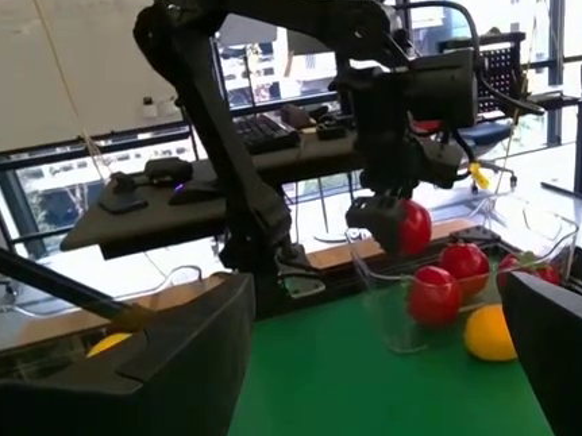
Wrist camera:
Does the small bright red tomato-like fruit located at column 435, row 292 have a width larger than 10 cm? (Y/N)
N

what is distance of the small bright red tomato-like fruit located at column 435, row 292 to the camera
Maybe 48.8 cm.

